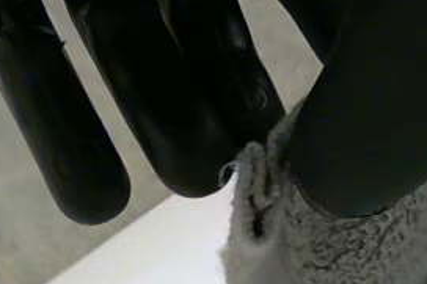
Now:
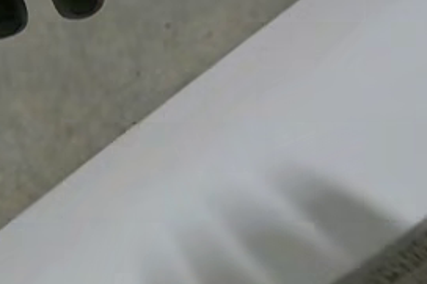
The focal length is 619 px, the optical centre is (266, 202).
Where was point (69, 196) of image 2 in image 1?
[155, 224]
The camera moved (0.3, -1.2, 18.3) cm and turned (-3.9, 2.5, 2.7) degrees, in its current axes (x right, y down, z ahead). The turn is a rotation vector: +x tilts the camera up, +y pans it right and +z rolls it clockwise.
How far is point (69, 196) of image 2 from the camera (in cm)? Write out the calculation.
Match in image 1: (155, 224)
Lens distortion: small
Without the rotation = (155, 224) rotated by (3.9, -2.5, -2.7) degrees = (127, 188)
Shift in x = 127 − 69 = 58 px
Pixels from centre = 127 − 266 = -139 px
Depth = (focal length × move right − pixels from centre × move ahead) ÷ shift = (619 × 0.3 − (-139) × 18.3) ÷ 58 = (185.7 − (-2543.7)) ÷ 58 = 2729.4 ÷ 58 = 47.1 cm
